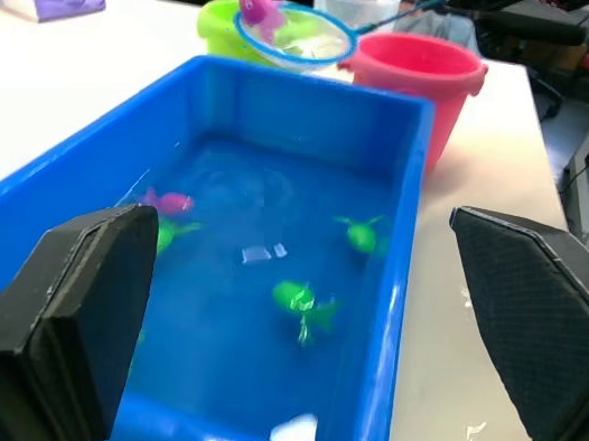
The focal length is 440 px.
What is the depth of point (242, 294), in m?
0.250
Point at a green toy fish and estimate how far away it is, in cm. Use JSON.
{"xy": [168, 231], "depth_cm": 27.8}
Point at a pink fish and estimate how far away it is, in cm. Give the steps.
Location: (174, 203)
Edge pixels: (143, 198), (191, 207)
Size in pixels = sqrt((191 - 143)**2 + (207 - 198)**2) = 49 px
Real size ~ 3.4 cm
Depth = focal length * real size / size in pixels = 440 * 3.4 / 49 = 30.5 cm
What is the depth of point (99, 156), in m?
0.257
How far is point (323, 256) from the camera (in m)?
0.274
